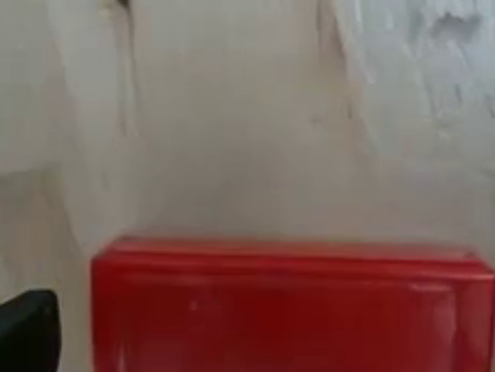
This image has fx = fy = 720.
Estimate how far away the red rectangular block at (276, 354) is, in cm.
11.2
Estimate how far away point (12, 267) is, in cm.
12.8
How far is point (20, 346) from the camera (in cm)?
9.2
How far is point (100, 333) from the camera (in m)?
0.112
